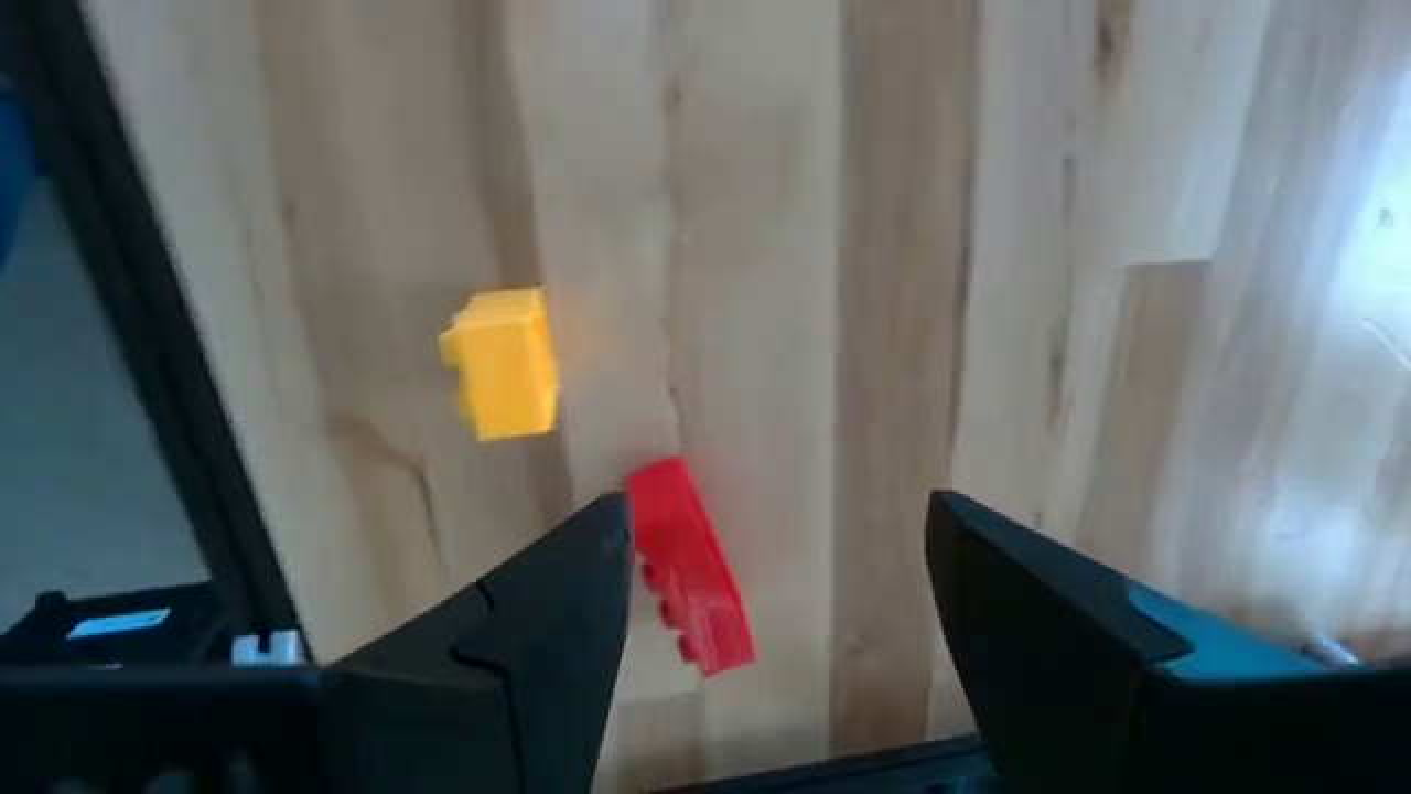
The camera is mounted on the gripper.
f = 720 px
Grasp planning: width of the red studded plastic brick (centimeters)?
2.6 cm.
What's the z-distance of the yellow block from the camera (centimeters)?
18.2 cm.
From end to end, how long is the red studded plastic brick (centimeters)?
7.0 cm.
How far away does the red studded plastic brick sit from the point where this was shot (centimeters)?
21.7 cm.
